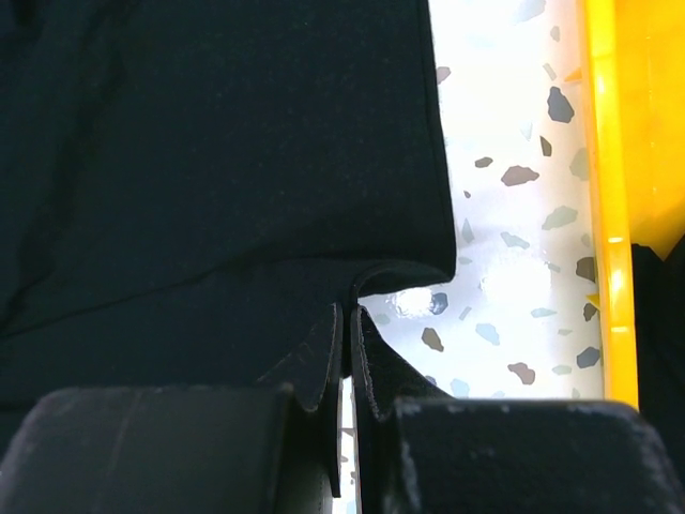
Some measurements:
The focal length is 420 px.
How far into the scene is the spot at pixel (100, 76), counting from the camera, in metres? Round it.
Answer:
0.29 metres.
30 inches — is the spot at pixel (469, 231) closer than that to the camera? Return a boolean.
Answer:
True
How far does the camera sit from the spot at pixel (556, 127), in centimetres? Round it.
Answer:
24 centimetres.
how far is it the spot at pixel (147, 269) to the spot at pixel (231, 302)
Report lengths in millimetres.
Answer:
73 millimetres.
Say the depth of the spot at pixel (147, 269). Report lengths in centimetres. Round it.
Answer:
32 centimetres.
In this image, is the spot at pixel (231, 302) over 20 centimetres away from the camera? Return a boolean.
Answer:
True
